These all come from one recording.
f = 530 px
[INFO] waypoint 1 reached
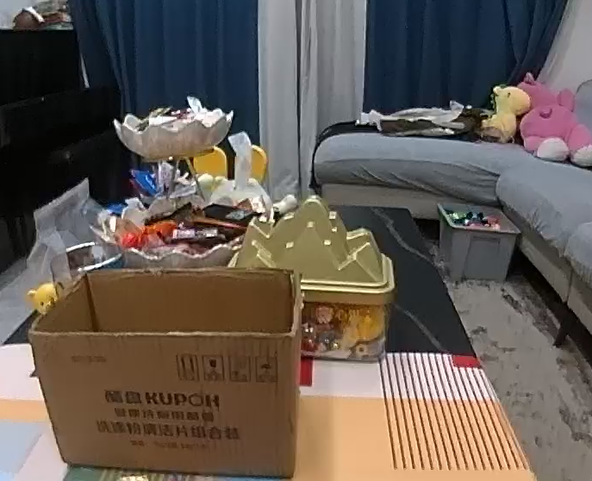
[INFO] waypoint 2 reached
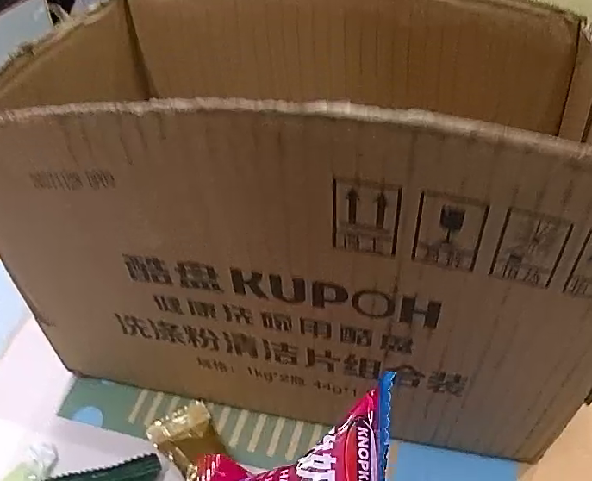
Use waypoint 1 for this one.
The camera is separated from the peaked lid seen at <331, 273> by 0.63 m.
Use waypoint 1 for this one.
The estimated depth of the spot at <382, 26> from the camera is 2.73 m.
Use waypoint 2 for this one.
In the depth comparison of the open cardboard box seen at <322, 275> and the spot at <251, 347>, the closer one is the open cardboard box seen at <322, 275>.
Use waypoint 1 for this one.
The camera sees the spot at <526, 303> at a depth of 1.74 m.
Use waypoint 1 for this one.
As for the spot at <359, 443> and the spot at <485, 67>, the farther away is the spot at <485, 67>.
